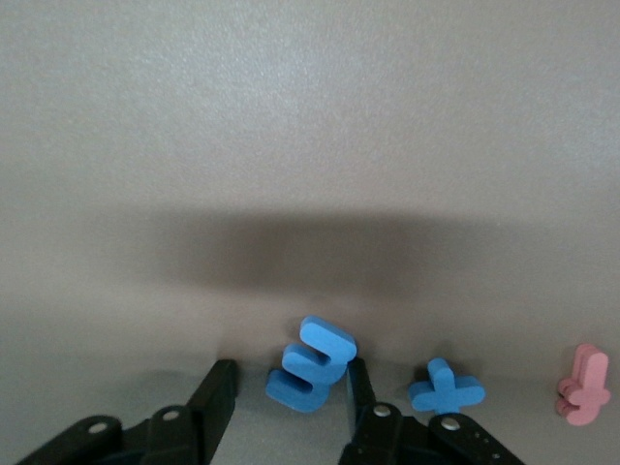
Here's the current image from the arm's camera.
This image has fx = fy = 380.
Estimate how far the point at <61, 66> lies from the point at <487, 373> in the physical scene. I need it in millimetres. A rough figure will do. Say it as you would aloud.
Two hundred two millimetres
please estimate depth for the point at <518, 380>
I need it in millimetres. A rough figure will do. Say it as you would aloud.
One hundred fifty-nine millimetres
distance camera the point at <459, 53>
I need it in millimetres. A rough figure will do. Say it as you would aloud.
One hundred thirty-two millimetres
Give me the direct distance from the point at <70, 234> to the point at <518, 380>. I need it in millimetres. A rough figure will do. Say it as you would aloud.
One hundred ninety-one millimetres
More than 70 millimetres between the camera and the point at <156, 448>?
Yes
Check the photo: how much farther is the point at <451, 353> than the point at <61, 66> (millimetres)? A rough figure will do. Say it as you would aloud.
Twenty-five millimetres
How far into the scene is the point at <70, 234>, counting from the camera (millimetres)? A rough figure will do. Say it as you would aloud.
One hundred forty-one millimetres
